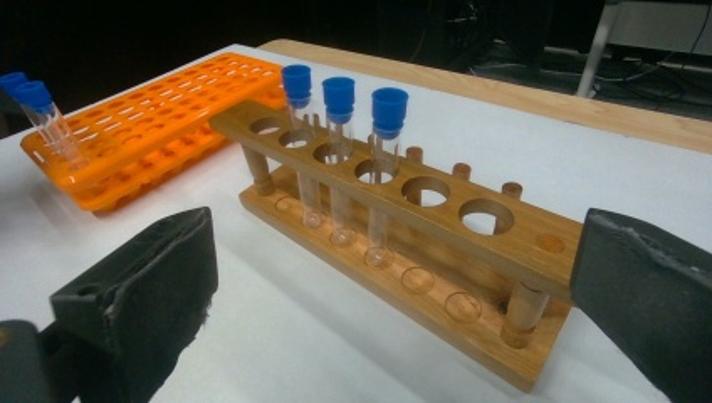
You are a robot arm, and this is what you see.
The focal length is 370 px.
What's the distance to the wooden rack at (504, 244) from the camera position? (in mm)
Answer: 144 mm.
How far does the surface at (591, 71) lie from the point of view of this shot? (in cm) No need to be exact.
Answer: 145 cm.
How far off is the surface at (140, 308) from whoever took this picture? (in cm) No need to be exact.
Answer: 6 cm.
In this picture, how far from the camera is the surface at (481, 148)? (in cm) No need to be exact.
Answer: 34 cm.
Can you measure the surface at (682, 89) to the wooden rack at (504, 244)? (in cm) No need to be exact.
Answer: 199 cm.
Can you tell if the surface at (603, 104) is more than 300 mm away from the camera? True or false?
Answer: True.
